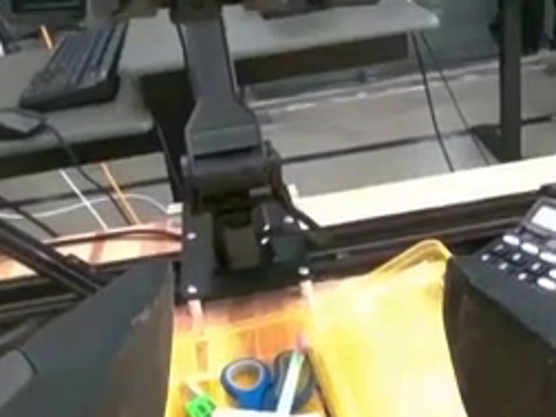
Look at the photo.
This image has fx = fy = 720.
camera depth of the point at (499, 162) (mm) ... 2886
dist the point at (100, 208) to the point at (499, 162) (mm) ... 1582
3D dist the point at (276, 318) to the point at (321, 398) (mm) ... 103
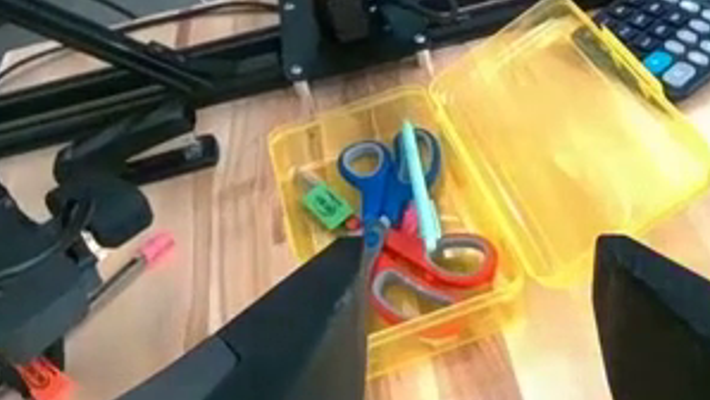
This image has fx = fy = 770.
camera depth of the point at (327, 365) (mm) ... 80
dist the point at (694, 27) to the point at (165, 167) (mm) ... 422
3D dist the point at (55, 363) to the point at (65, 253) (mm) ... 127
